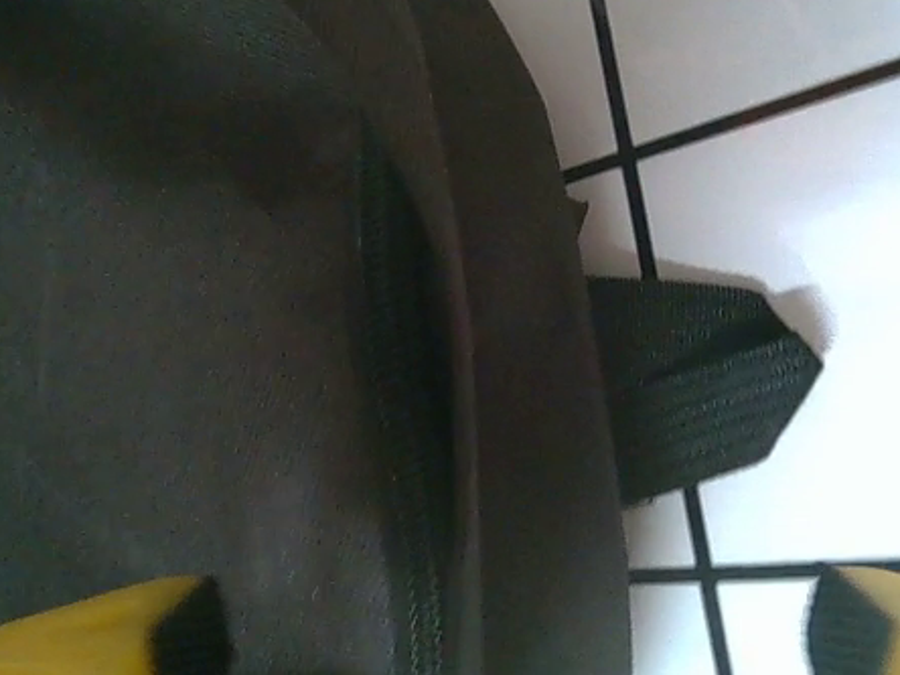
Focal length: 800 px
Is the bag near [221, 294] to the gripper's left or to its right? left
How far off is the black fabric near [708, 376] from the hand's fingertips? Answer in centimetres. 10.0 cm
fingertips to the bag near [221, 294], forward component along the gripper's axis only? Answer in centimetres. 4.4 cm
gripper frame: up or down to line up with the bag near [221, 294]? up
